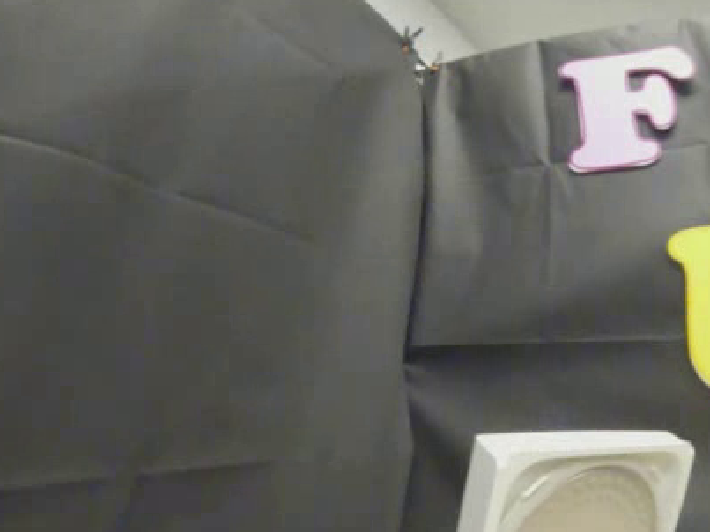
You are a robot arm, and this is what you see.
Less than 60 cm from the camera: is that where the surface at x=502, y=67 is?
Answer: no
